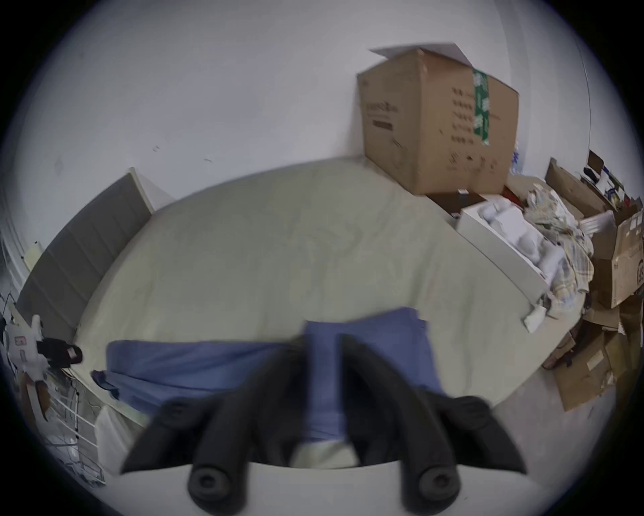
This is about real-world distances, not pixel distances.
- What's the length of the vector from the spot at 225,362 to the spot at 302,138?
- 108.8 cm or so.
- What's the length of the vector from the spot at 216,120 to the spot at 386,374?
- 123.5 cm or so.
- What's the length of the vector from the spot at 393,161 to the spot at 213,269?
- 74.9 cm or so.
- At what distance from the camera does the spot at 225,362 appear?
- I'd say 24.7 cm.
